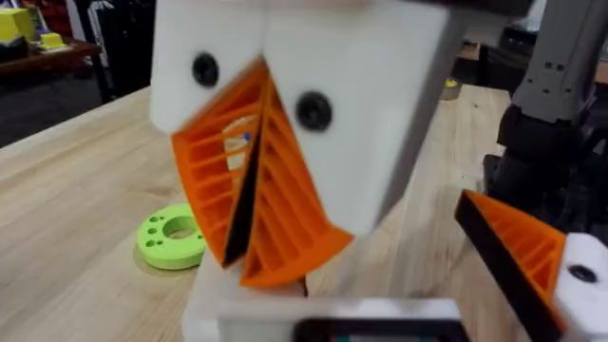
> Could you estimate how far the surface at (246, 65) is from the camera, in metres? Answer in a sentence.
The surface at (246, 65) appears at a camera distance of 0.111 m.
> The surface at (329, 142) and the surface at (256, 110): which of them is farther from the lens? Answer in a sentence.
Of the pair the surface at (329, 142) and the surface at (256, 110), the one farther out is the surface at (256, 110).
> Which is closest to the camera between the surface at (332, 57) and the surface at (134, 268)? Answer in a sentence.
Weighing the surface at (332, 57) against the surface at (134, 268) for camera distance, the nearer is the surface at (332, 57).
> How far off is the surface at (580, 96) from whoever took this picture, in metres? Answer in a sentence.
As far as I can tell, the surface at (580, 96) is 0.371 m from the camera.
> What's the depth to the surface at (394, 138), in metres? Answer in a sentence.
The estimated depth of the surface at (394, 138) from the camera is 0.090 m.
